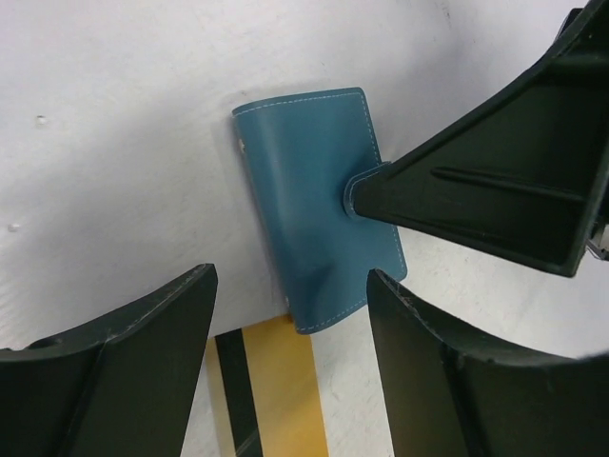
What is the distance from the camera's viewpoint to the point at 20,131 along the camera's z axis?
0.420 feet

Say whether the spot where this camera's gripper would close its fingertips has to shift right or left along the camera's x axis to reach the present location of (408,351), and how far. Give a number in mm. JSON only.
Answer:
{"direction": "right", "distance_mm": 31}

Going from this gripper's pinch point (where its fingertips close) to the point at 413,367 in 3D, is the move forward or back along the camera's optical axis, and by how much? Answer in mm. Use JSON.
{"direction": "back", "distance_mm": 62}

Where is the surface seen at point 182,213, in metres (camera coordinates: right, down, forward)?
(-0.051, -0.008, 0.157)

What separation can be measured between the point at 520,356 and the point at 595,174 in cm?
7.5

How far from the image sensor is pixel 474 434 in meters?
0.061

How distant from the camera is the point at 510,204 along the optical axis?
0.128 metres

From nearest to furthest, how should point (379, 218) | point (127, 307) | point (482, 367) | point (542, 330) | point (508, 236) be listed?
point (482, 367), point (127, 307), point (508, 236), point (379, 218), point (542, 330)

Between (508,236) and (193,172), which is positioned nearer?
(508,236)

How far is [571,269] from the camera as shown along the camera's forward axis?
114 mm

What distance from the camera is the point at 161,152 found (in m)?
0.153

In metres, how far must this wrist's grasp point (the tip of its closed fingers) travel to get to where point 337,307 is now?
0.038

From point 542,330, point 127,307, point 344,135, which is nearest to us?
point 127,307

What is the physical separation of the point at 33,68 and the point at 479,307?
0.281 metres

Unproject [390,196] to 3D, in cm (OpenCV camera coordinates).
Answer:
(3.5, -1.5, 15.0)

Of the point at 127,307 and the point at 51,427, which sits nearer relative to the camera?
the point at 51,427

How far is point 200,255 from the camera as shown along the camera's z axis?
6.33 inches

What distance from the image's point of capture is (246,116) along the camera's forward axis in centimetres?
15.6

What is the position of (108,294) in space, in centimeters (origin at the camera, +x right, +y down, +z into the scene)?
(-7.4, 2.4, 14.2)

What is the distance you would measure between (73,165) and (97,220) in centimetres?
2.2

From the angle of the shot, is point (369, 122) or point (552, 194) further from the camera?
point (369, 122)

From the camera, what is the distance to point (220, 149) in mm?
166

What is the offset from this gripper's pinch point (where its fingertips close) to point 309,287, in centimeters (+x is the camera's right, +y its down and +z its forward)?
(0.8, 0.7, 2.0)

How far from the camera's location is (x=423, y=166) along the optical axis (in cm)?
14.1

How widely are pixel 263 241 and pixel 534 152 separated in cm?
11.4

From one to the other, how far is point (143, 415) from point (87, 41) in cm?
13.3
